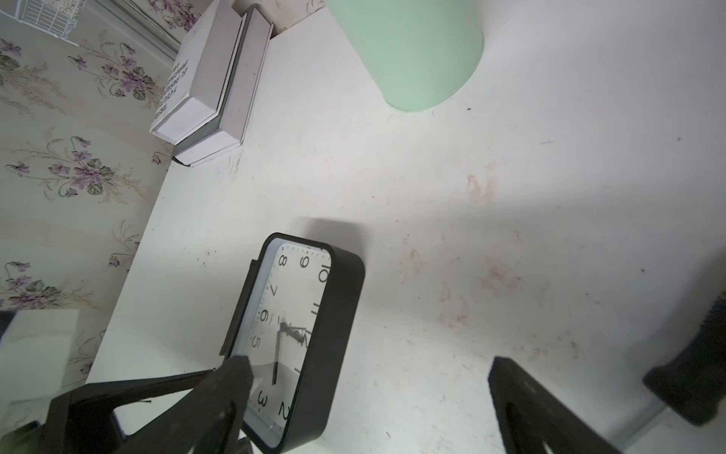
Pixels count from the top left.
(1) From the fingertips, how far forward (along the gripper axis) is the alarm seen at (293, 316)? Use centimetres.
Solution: 10.0
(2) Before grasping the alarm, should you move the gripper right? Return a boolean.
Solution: false
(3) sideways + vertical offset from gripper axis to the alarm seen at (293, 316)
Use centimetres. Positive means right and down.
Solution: [-6.3, 7.5]
